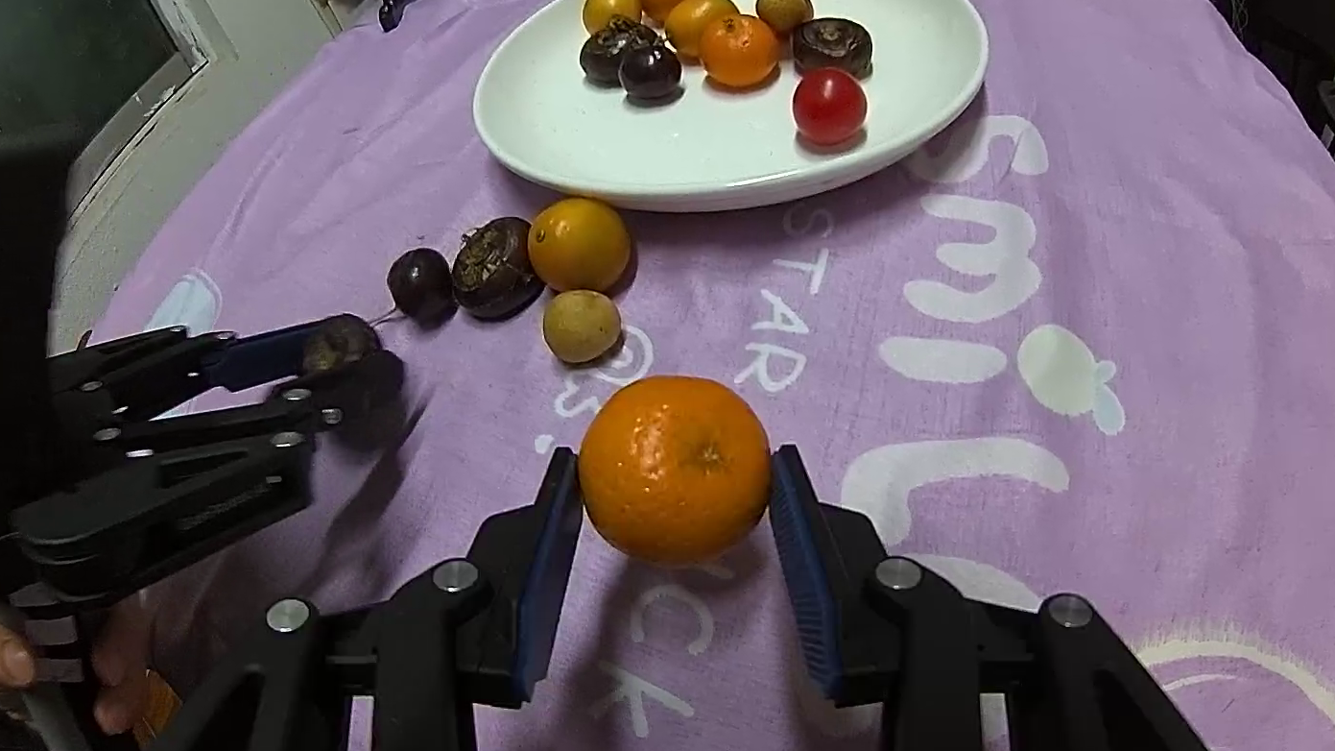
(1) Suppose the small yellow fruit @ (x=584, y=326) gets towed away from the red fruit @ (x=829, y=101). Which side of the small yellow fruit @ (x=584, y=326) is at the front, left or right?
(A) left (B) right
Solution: (A)
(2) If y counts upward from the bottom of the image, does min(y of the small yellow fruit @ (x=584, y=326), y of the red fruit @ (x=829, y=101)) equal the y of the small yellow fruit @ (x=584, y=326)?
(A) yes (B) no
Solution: (A)
